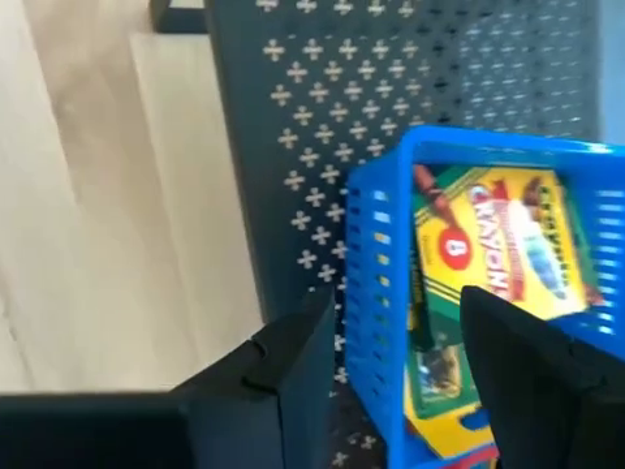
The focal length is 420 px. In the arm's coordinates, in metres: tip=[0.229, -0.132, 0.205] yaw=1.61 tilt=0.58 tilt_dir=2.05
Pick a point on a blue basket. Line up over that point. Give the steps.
Blue basket: pixel (375, 352)
Spot straight below the gripper: (301, 259)
Error right in the picture ≈ 0.017 m
Error up in the picture ≈ -0.032 m
Picture right, in the arm's axes = (cos(yaw), sin(yaw)) = (cos(1.61), sin(1.61)) = (-0.039, 0.999)
Picture up, in the arm's axes = (-sin(yaw), cos(yaw)) = (-0.999, -0.039)
Move = error right · picture right + error up · picture up = 0.017 · (-0.039, 0.999) + (-0.032) · (-0.999, -0.039) = (0.031, 0.018) m
Goal = tip + move = (0.229, -0.132) + (0.031, 0.018) = (0.260, -0.114) m
Distance to move = √(0.031² + 0.018²) = 0.036 m
Lined up before the move (within 0.02 m)? 0.036 ≥ 0.02, so no
